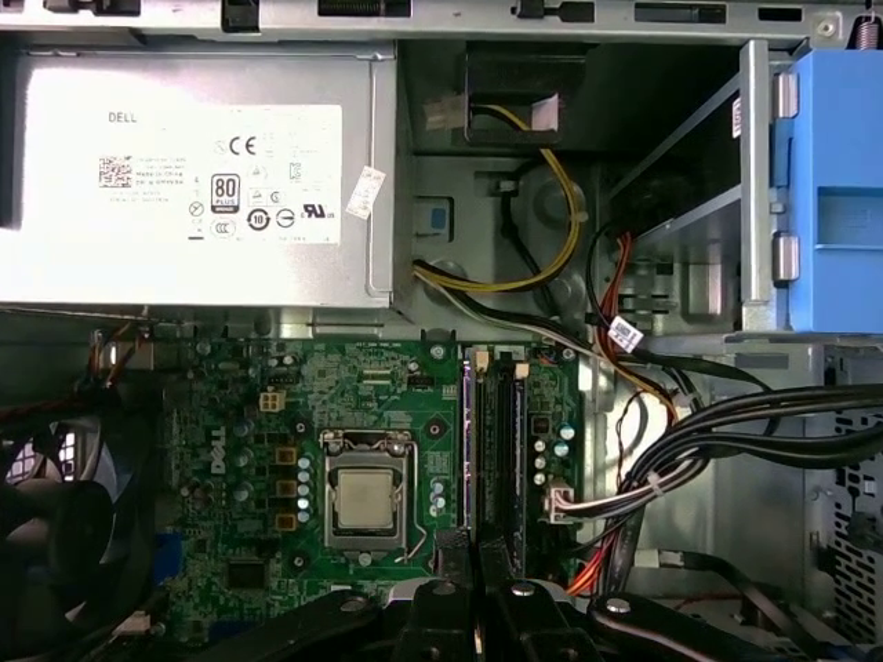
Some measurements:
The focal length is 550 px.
Prompt: How wide does the CPU socket measure? [centimetres] A rough figure will do.
Response: 5cm

Prompt: How long would the CPU socket be if I held it up to a ruler?
[1] 7cm
[2] 4cm
Response: 1

Prompt: Between the motherboard at (320,458) and the fan, which is further from where the shot was taken?
[1] the fan
[2] the motherboard
Response: 2

